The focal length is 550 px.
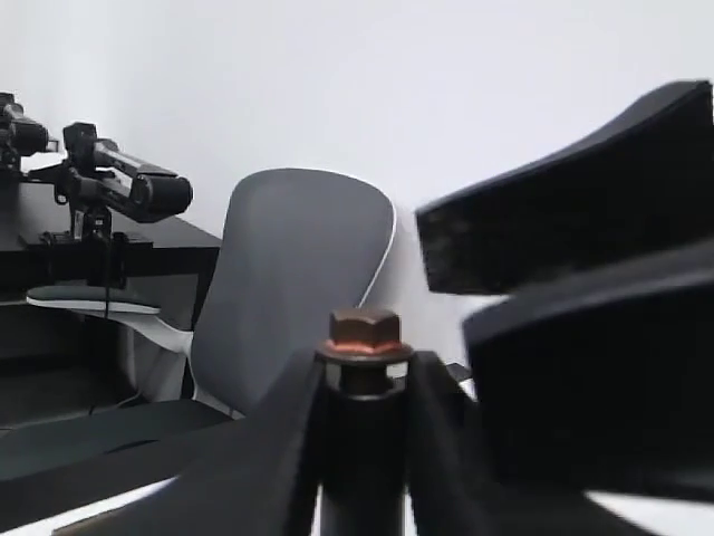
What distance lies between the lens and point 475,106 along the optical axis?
87.0 cm

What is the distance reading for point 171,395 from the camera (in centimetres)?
171.3

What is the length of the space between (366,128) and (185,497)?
3.328 feet

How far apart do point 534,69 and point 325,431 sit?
2.586ft

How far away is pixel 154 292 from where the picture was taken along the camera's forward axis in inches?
54.93

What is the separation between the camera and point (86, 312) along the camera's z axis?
112.2cm

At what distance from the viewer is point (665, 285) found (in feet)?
0.188

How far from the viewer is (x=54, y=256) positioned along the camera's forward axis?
3.757 ft

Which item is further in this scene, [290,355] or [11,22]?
[11,22]

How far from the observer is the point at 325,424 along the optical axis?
4.30 inches

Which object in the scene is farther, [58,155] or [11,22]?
[11,22]

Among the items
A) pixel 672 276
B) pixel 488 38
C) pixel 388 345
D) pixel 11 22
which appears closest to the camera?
pixel 672 276

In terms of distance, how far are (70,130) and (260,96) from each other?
426 mm

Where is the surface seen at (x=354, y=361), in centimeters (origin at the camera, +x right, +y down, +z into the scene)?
(-0.1, 2.3, 10.8)

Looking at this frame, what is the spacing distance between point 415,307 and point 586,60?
0.477 metres

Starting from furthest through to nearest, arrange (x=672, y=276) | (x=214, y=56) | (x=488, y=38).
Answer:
(x=214, y=56), (x=488, y=38), (x=672, y=276)

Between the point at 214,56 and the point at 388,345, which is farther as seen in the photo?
the point at 214,56

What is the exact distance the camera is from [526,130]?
812mm

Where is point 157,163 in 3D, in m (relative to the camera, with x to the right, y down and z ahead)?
(-0.595, -0.239, 1.646)

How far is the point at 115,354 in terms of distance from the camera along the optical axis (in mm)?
2028

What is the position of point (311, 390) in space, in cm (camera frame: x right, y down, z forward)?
(-0.8, 2.6, 9.7)

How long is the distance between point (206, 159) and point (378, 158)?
0.633 m

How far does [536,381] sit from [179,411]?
1.247m
